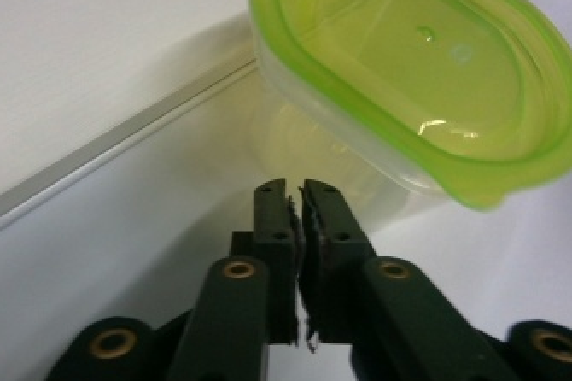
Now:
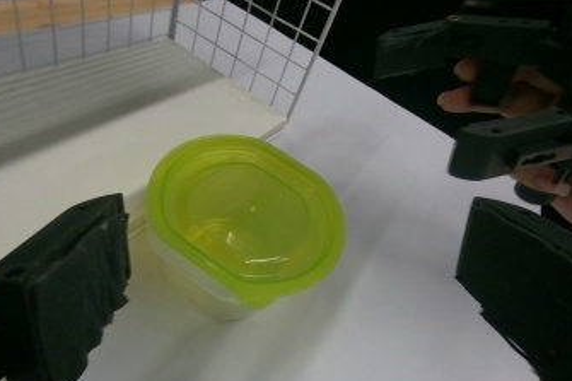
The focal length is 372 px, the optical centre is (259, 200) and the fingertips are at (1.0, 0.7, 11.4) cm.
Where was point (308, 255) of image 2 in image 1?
[515, 129]
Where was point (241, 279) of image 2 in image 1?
[441, 152]
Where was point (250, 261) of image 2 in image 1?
[428, 127]
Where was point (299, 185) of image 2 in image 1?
[491, 10]
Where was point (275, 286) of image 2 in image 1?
[502, 170]
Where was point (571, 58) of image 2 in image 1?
out of view
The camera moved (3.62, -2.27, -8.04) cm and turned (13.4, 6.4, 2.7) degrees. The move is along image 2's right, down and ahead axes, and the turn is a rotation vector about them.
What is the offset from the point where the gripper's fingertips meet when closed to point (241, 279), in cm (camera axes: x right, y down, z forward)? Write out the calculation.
In image 1: (441, 152)
Lens distortion: small
Without the rotation = (441, 152) rotated by (-13.4, -6.4, -2.7) degrees = (391, 232)
Disparity in x = 391 − 241 = 150 px
Pixels from centre = 391 − 259 = 132 px
Depth = (focal length × move right − pixels from centre × move ahead) / disparity = (372 × 3.62 − 132 × (-8.04)) / 150 = (1346.64 − (-1061.28)) / 150 = 2407.92 / 150 = 16.1 cm
Right of the camera = (x − centre x) × depth / focal length = (241 − 259) × 16.1 / 372 = -0.8 cm
Down from the camera = (y − centre y) × depth / focal length = (279 − 200) × 16.1 / 372 = 3.4 cm
From the fingertips = (right, down, depth) − fingertips = (-0.8, 3.4, 16.1) − (1.0, 0.7, 11.4) = (-1.8, 2.7, 4.7) cm
Between the fingers? no
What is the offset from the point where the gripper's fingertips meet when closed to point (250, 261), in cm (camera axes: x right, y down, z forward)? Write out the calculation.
In image 1: (428, 127)
Lens distortion: small
Without the rotation = (428, 127) rotated by (-13.4, -6.4, -2.7) degrees = (376, 210)
Disparity in x = 376 − 250 = 126 px
Pixels from centre = 376 − 259 = 117 px
Depth = (focal length × move right − pixels from centre × move ahead) / disparity = (372 × 3.62 − 117 × (-8.04)) / 126 = (1346.64 − (-940.68)) / 126 = 2287.32 / 126 = 18.2 cm
Right of the camera = (x − centre x) × depth / focal length = (250 − 259) × 18.2 / 372 = -0.4 cm
Down from the camera = (y − centre y) × depth / focal length = (261 − 200) × 18.2 / 372 = 3.0 cm
From the fingertips = (right, down, depth) − fingertips = (-0.4, 3.0, 18.2) − (1.0, 0.7, 11.4) = (-1.4, 2.3, 6.8) cm
Between the fingers? no
